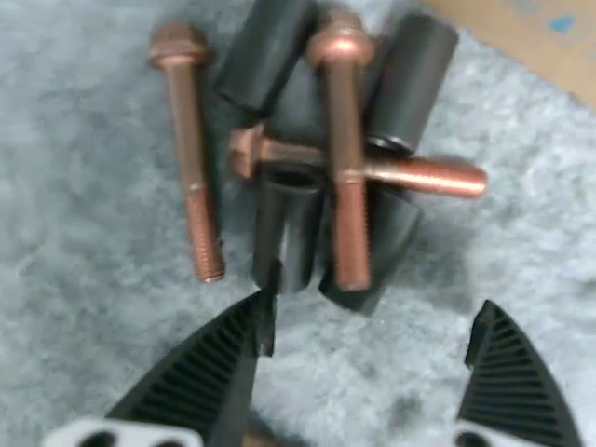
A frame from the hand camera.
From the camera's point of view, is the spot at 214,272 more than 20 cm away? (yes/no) no
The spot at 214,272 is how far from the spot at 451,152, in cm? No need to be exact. ~8 cm
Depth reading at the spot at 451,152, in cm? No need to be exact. ~13 cm
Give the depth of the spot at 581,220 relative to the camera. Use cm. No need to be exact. ~12 cm
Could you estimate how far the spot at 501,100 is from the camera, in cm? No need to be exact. ~12 cm
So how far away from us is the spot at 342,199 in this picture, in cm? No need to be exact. ~11 cm
